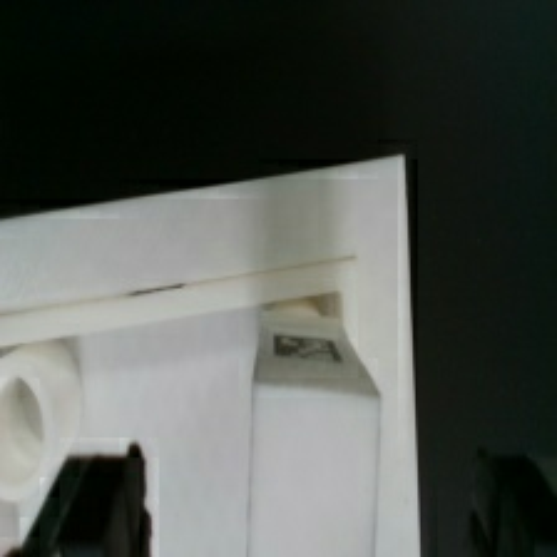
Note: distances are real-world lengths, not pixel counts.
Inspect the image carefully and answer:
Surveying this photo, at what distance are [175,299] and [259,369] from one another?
0.064m

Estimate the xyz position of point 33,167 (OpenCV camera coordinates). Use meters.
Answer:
(-0.110, -0.027, 0.175)

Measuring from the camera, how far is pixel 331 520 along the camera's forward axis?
0.093 m

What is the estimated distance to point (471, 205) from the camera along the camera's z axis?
178 millimetres

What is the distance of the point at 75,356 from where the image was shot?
178 mm

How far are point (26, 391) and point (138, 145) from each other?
0.078 metres

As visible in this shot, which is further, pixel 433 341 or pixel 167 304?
pixel 433 341

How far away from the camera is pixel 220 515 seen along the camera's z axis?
0.600ft

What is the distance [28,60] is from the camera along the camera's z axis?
0.172 meters

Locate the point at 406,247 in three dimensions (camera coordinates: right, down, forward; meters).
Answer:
(0.048, -0.006, 0.151)

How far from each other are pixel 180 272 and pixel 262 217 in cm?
3.4

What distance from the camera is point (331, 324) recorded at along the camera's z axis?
0.146 metres

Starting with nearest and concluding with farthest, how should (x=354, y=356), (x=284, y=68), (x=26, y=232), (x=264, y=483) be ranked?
(x=264, y=483)
(x=354, y=356)
(x=26, y=232)
(x=284, y=68)

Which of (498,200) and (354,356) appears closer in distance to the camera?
(354,356)

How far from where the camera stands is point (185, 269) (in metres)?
0.152

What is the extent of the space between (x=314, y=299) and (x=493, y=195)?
89mm

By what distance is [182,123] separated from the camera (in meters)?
0.175
